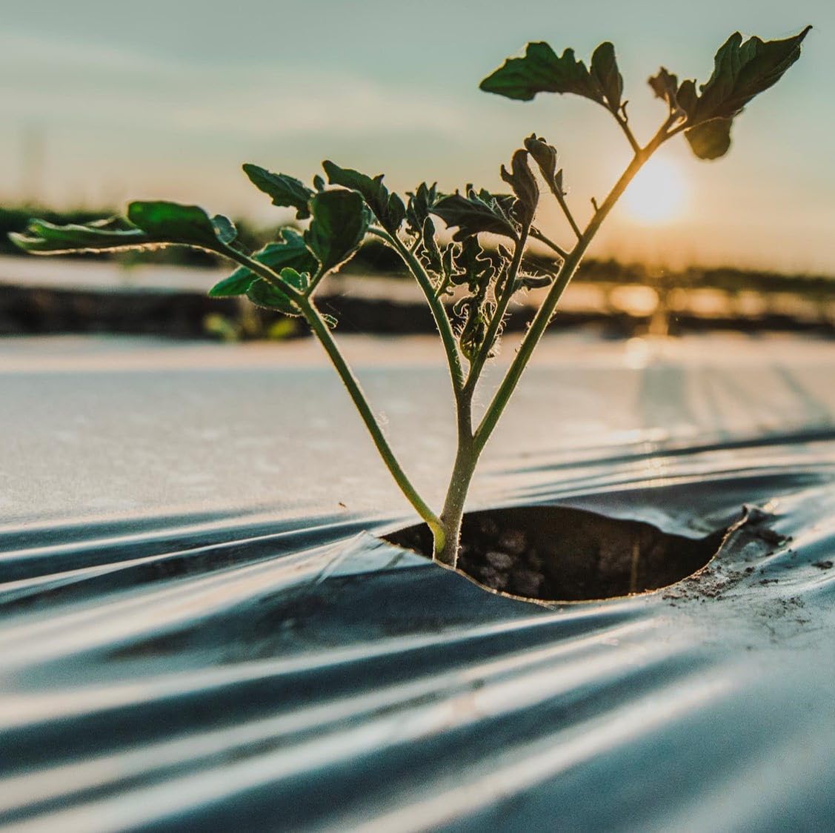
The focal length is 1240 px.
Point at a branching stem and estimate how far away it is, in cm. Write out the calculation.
Pixel: (557, 292)
Opposite edges: (474, 450), (664, 124)
Apparent size = √((664 − 474)² + (450 − 124)²) = 377 px
Physical size ≈ 11.3 cm
Depth = focal length × physical size / apparent size = 1240 × 11.3 / 377 = 37.2 cm
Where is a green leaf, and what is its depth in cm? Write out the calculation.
Pixel: (132, 230)
Opposite edges: (12, 239), (230, 224)
Apparent size = √((230 − 12)² + (239 − 224)²) = 219 px
Physical size ≈ 5.8 cm
Depth = focal length × physical size / apparent size = 1240 × 5.8 / 219 = 32.8 cm
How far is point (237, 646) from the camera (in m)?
0.34
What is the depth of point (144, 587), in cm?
37.9
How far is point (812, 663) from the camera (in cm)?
35.0
